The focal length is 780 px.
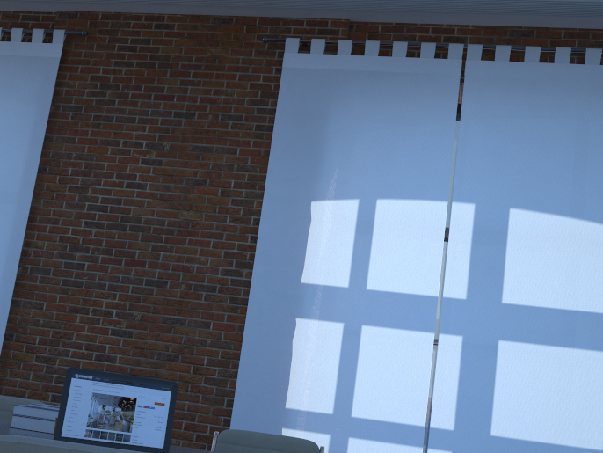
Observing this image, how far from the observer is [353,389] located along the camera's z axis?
17.1 ft

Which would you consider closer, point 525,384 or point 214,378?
point 525,384

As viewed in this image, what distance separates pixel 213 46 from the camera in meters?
6.14

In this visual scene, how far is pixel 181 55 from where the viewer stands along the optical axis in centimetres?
616

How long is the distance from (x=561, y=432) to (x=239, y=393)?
2.13 metres

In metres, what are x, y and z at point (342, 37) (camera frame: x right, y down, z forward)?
(0.31, -1.42, 5.97)

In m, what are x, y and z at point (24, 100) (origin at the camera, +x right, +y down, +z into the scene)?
(-2.20, -0.99, 6.22)

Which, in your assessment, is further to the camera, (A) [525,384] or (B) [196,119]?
(B) [196,119]

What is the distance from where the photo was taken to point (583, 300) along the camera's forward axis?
16.7 ft

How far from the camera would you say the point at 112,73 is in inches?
245

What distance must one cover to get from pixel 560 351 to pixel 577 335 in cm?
15

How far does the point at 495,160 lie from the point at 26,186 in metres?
3.51

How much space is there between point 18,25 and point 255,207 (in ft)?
8.66

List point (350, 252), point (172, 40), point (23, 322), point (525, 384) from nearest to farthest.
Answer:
1. point (525, 384)
2. point (350, 252)
3. point (23, 322)
4. point (172, 40)

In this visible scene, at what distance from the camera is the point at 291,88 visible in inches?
230

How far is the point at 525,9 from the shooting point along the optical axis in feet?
18.1

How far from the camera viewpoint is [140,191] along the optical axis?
19.5ft

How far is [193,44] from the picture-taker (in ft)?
20.3

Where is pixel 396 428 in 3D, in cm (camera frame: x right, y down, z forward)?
(63, 133, 508)

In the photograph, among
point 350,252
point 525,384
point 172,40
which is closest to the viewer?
point 525,384

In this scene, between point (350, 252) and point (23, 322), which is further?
point (23, 322)

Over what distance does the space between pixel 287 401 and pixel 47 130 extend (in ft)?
9.50

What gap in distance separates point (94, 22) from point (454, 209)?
3.28m
